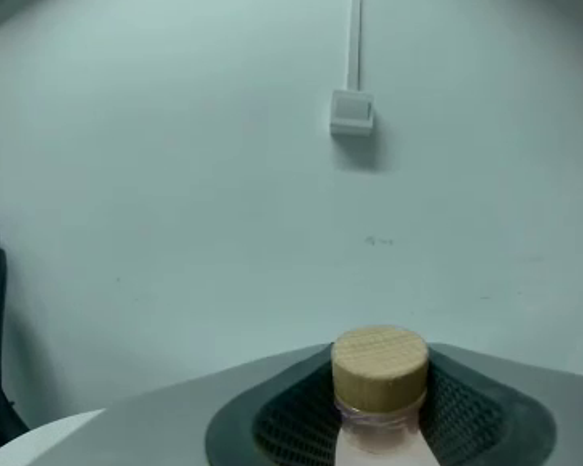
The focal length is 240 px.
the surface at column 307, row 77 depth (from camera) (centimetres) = 49
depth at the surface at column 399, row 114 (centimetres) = 46
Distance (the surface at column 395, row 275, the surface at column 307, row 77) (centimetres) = 47
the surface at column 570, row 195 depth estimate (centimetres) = 39
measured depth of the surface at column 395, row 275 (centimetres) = 45
